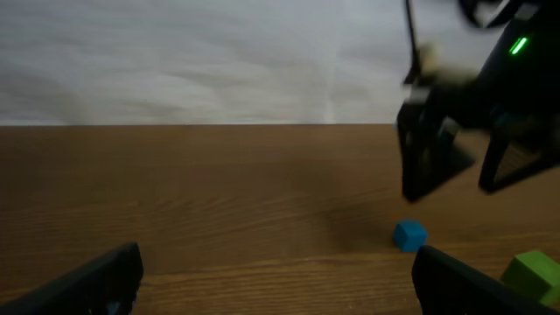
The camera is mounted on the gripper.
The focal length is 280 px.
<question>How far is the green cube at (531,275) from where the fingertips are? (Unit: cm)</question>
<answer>23.7 centimeters</answer>
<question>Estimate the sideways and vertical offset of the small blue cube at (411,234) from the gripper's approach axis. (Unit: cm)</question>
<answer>right by 14.9 centimeters and down by 15.4 centimeters</answer>
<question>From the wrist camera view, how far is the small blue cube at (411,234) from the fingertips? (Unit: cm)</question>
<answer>28.9 centimeters</answer>
